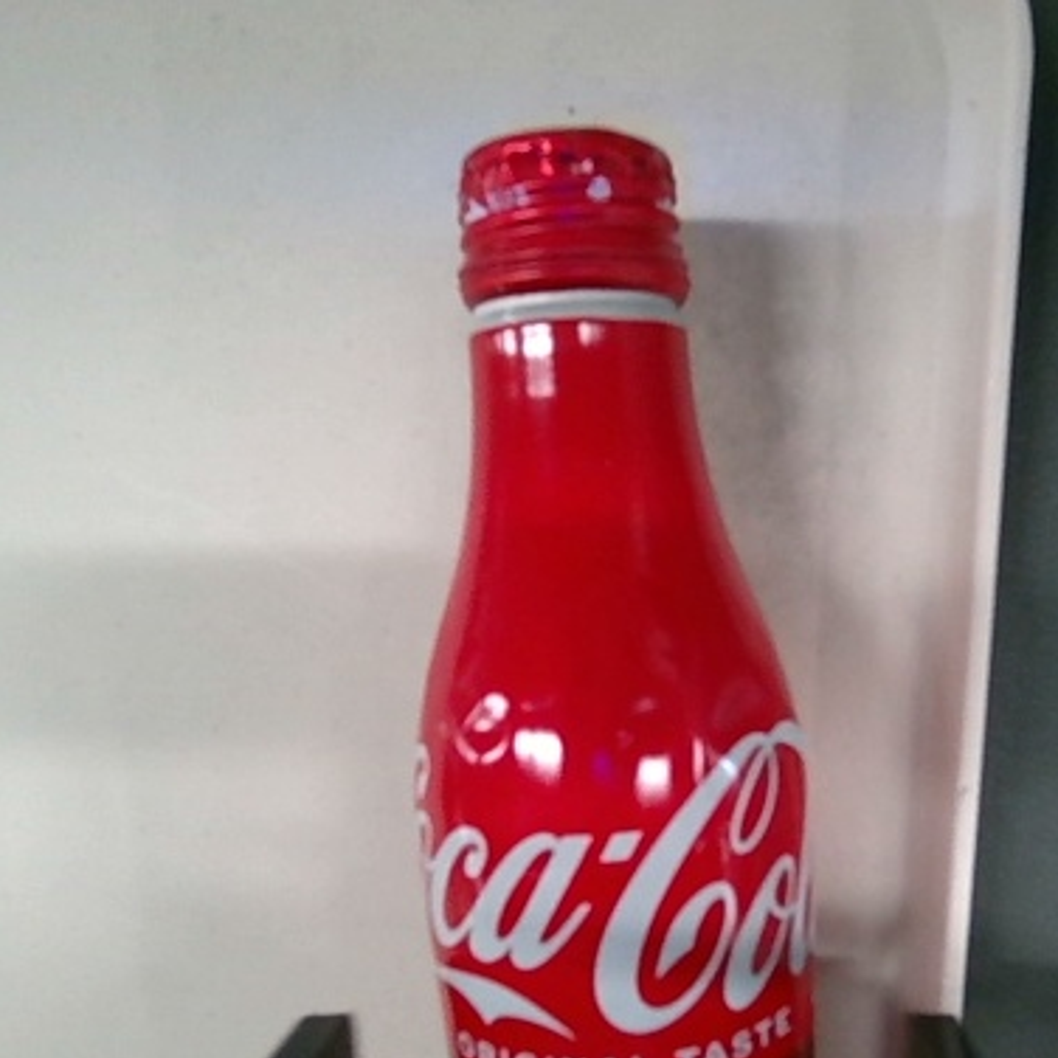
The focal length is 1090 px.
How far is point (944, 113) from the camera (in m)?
0.16
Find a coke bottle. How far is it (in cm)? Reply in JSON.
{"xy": [614, 820], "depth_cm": 12.3}
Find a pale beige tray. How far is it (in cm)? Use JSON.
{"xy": [111, 561], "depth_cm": 18.8}
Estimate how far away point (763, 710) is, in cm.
13.1
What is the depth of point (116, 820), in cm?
19.6
